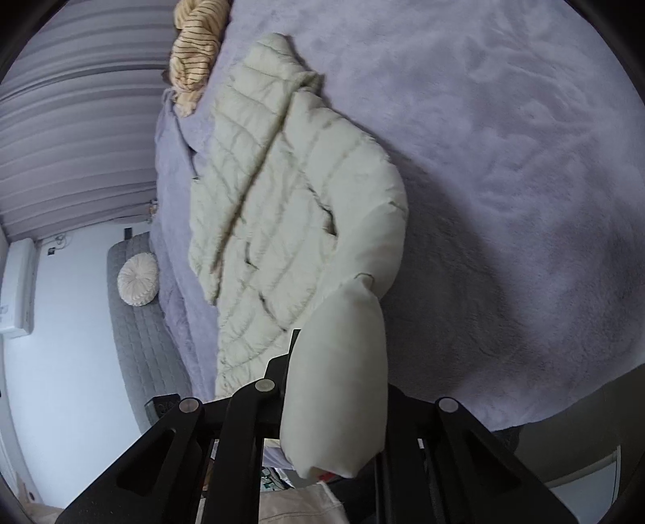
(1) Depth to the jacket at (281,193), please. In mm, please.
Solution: 218
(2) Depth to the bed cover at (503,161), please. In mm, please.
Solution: 91
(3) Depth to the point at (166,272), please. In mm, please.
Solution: 1231
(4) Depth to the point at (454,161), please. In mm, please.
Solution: 115
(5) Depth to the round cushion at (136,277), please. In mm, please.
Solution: 1320
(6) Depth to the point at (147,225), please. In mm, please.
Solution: 2017
